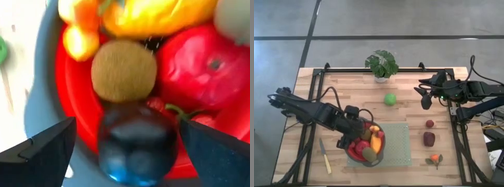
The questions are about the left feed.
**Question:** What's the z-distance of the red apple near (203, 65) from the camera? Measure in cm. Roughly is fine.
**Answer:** around 13 centimeters

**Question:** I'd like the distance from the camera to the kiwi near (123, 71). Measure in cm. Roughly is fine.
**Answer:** around 13 centimeters

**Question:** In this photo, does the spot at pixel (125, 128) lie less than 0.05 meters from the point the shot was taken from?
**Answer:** no

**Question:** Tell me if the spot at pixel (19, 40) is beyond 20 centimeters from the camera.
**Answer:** yes

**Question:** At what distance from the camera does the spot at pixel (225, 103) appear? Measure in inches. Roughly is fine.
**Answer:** around 5 inches

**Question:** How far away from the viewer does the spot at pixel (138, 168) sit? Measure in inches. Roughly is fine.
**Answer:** around 4 inches

